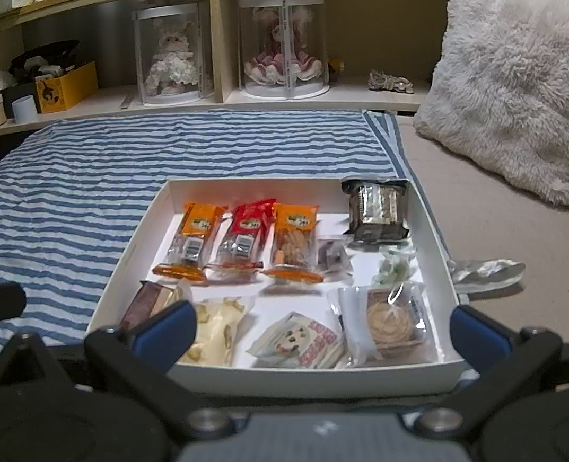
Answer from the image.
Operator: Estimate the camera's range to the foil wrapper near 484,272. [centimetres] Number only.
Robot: 40.8
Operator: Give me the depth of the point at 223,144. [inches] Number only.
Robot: 25.6
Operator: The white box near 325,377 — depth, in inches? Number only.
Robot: 10.9
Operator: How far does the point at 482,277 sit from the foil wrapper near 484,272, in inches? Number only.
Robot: 0.4
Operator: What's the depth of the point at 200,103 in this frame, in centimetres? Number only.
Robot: 79.6
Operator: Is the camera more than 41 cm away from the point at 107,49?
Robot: Yes
